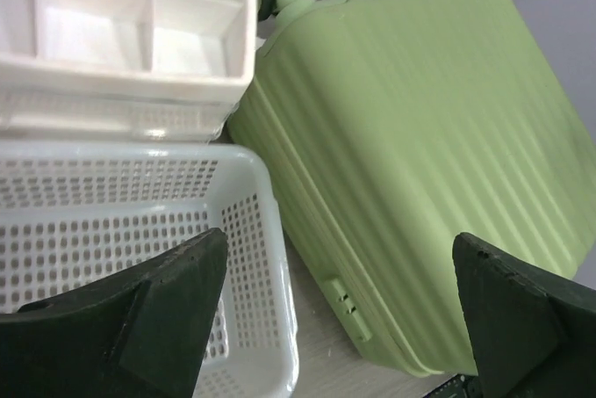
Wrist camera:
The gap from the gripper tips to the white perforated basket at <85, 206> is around 37.1 cm.
